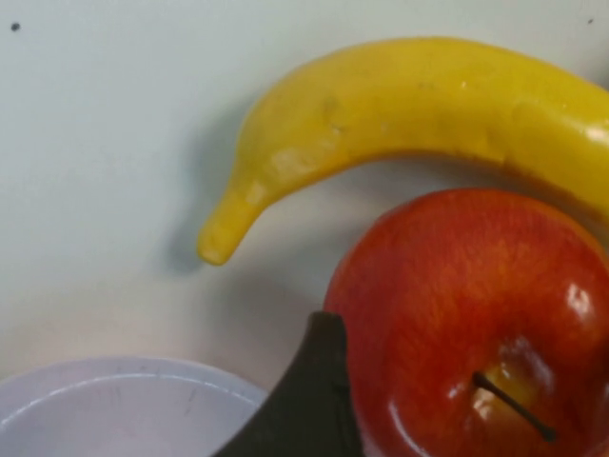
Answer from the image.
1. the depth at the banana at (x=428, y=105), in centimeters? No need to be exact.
Approximately 15 centimeters.
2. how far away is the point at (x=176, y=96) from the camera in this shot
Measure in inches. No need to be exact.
Approximately 8 inches.
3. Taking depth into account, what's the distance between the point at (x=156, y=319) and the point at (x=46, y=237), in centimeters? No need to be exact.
Approximately 5 centimeters.
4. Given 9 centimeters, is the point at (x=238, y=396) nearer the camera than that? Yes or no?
No.
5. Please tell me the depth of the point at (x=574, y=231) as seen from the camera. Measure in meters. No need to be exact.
Approximately 0.14 meters.
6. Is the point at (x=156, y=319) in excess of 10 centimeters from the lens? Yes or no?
Yes.
